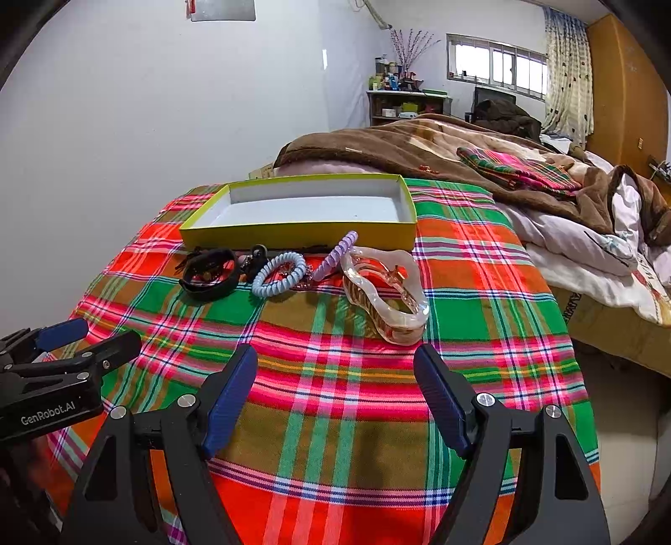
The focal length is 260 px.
> Which is farther from the spot the photo was taken from, the point at (x=362, y=117) or the point at (x=189, y=169)? Tell me briefly.
The point at (x=362, y=117) is further.
> Which is farther from the spot the photo was taken from, the point at (x=245, y=378) or the point at (x=240, y=137)? Tell me briefly.
The point at (x=240, y=137) is further.
> Which is farther from the spot the photo was taken from, the point at (x=425, y=377) or the point at (x=495, y=123)? Tell me briefly.
The point at (x=495, y=123) is further.
> Can you measure the point at (x=245, y=378) to the point at (x=201, y=151)? Tell me briefly.
Approximately 115.1 cm.
